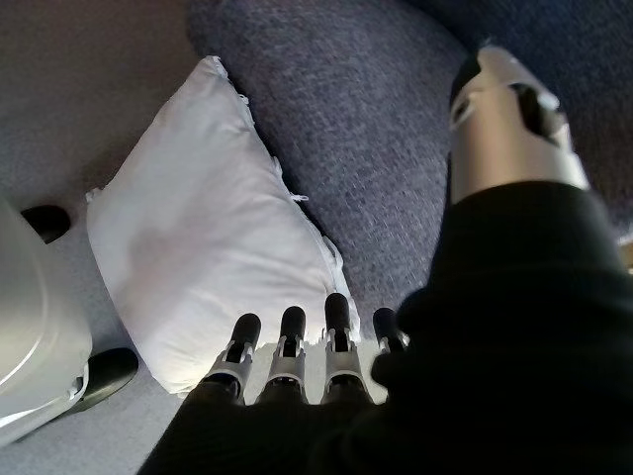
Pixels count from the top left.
Report the depth value at the point at (111, 378).
a. 285 mm
b. 439 mm
Answer:
b. 439 mm
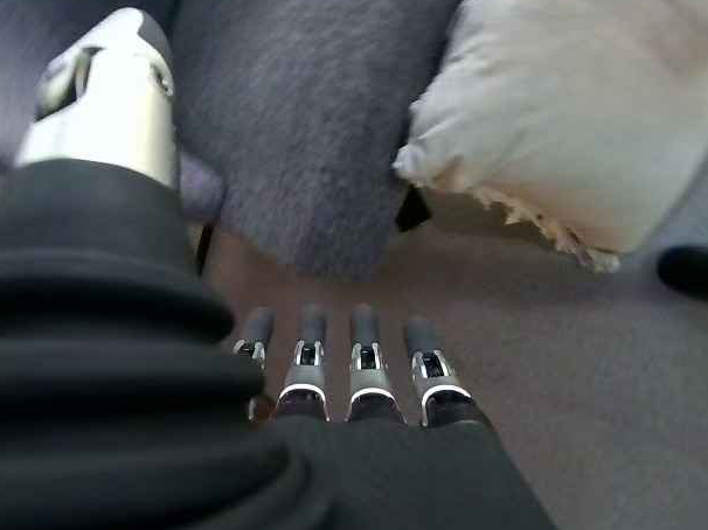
Report the depth value at the cushion at pixel (587, 100).
a. 208 mm
b. 371 mm
c. 1181 mm
d. 662 mm
Answer:
b. 371 mm
